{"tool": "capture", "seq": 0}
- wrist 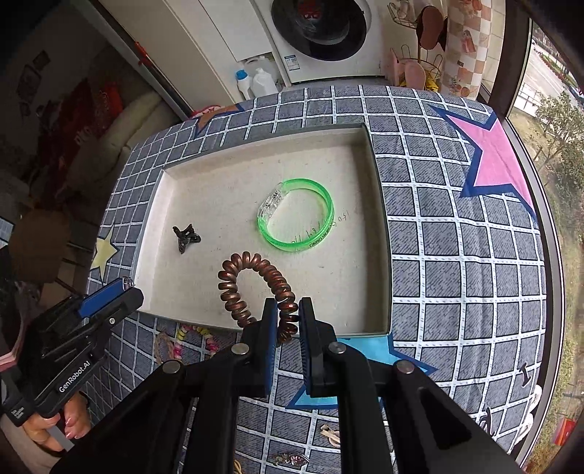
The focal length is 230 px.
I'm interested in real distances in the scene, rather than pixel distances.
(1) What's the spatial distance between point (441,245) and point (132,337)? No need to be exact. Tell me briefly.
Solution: The distance is about 16 inches.
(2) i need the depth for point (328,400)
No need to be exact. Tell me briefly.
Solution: About 7 inches.
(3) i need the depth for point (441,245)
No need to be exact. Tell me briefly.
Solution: 7 inches from the camera.
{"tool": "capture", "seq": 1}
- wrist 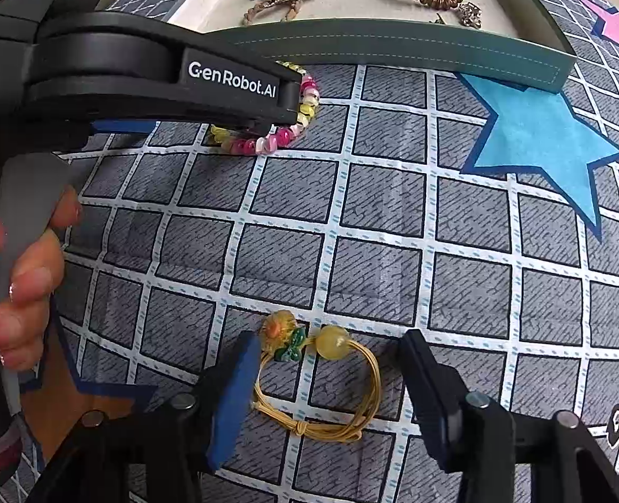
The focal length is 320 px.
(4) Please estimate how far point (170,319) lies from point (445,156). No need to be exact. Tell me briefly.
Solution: approx 6 inches
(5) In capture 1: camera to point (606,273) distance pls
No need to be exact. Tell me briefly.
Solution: It's 4 inches away.
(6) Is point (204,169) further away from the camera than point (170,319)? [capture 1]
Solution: yes
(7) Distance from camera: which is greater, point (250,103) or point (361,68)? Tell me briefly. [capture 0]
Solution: Farther: point (361,68)
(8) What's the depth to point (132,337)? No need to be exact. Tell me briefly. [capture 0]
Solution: The depth is 10 inches.
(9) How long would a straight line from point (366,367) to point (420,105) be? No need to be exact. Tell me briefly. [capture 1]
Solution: I get 6 inches.
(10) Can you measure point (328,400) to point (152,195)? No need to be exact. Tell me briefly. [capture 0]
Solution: 13 inches
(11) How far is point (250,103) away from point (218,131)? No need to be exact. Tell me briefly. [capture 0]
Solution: approx 3 inches
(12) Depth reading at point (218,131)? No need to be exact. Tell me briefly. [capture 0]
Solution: Point (218,131) sits about 13 inches away.
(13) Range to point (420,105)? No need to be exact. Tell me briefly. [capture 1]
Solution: The depth is 6 inches.
